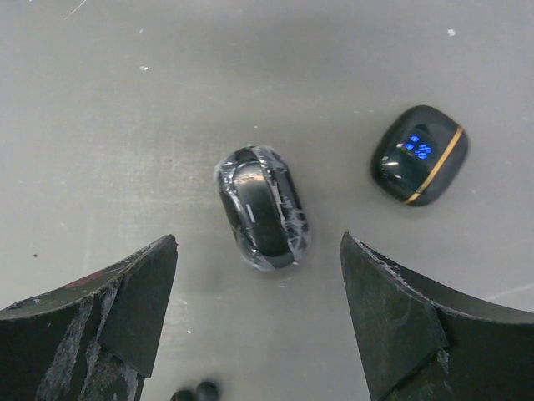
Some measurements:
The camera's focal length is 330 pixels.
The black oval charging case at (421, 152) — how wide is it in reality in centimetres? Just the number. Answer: 4.4
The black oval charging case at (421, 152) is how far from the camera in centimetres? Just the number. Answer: 17.3
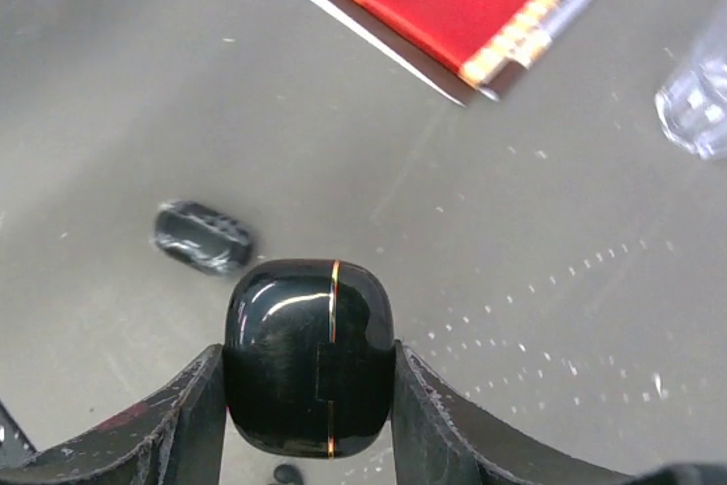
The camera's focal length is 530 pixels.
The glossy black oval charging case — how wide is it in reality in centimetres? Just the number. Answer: 4.4
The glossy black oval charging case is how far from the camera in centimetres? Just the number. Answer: 13.0
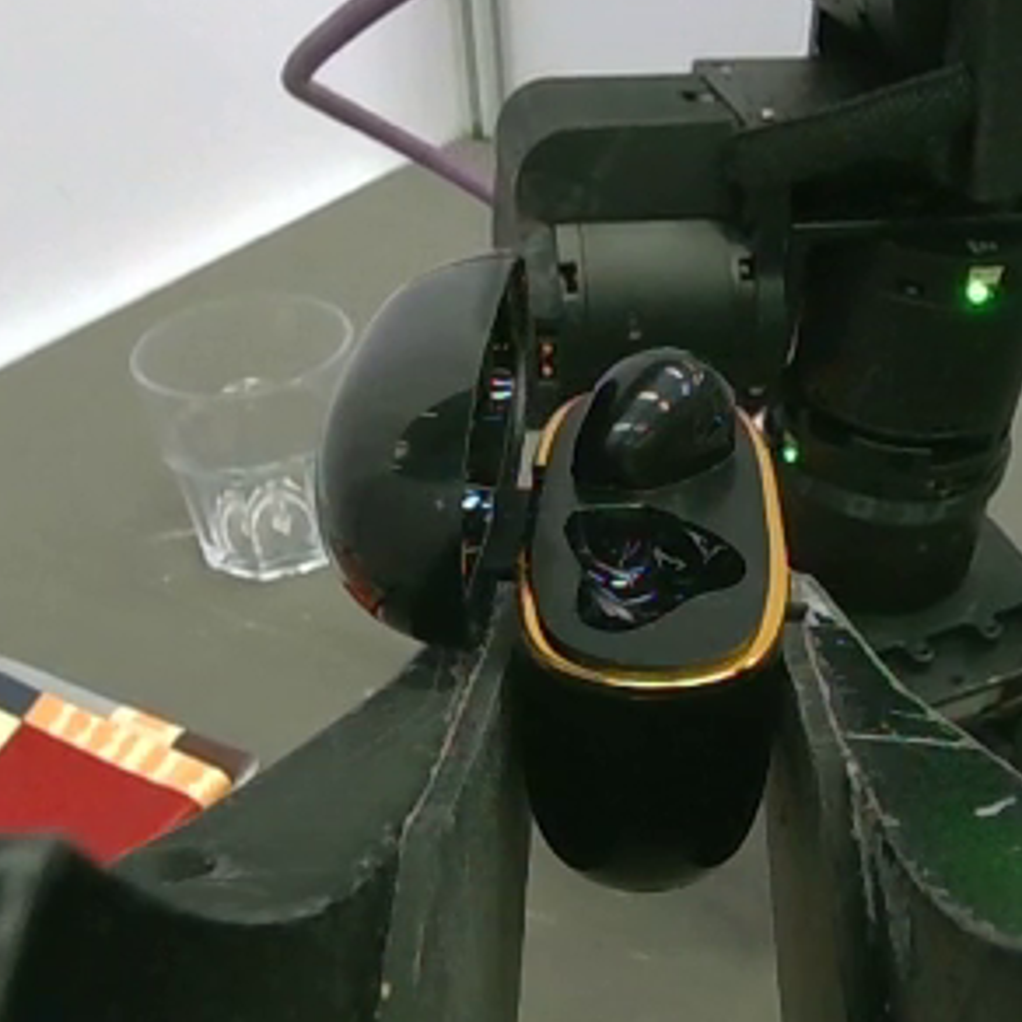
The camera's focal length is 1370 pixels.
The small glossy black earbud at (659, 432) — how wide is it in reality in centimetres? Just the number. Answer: 1.4
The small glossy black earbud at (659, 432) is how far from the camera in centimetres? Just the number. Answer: 12.5
